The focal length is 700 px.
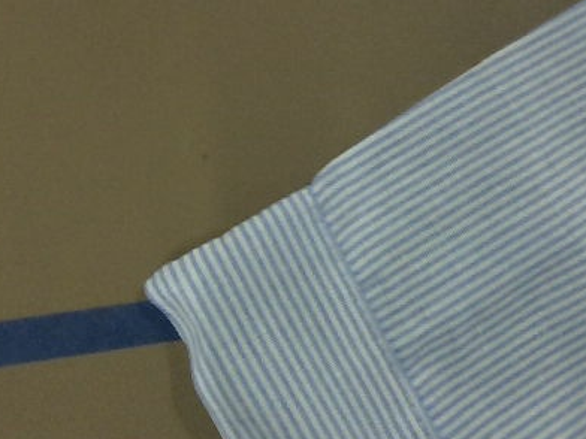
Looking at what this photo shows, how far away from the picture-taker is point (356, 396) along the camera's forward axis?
0.161 metres

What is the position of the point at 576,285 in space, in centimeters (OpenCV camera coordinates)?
(6.8, 1.6, 16.7)

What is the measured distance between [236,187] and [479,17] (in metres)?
0.072

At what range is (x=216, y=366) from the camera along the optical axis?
0.157 m

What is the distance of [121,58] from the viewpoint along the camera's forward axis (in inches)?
6.13

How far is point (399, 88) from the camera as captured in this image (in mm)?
166

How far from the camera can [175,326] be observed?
0.159 m

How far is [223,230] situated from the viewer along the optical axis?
0.528ft

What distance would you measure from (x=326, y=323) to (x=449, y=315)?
2.9 centimetres

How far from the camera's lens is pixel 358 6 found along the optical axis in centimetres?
16.4

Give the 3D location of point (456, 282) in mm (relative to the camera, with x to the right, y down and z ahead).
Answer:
(38, 15, 163)

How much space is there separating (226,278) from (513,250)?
68mm

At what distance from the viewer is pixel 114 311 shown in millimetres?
158

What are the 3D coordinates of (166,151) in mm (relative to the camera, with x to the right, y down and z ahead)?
(-29, -16, 158)

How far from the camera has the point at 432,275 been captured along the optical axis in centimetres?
16.3

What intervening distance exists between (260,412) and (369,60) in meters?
0.086

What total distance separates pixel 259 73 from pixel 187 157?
26 mm

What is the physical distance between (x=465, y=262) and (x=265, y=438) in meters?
0.061
